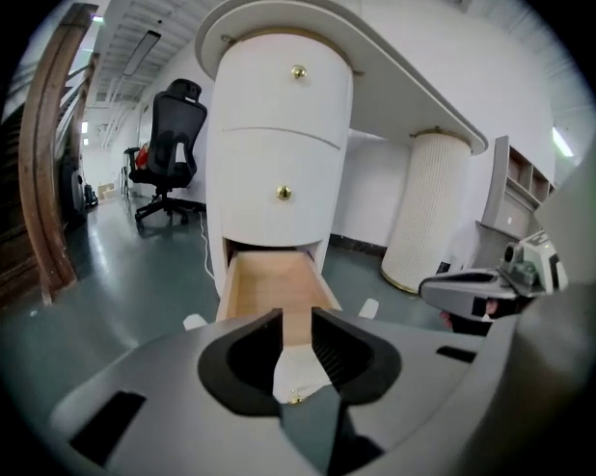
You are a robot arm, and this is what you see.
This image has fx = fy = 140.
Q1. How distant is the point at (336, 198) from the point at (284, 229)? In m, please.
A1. 0.173

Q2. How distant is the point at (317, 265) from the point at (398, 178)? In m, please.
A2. 0.759

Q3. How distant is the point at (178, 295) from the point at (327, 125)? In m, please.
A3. 0.696

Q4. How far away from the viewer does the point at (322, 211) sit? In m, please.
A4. 0.330

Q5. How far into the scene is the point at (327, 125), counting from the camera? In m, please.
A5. 0.243

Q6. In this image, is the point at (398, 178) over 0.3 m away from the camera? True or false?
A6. true

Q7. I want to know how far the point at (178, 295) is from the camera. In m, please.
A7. 0.431

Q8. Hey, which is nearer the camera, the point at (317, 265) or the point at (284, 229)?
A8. point at (284, 229)

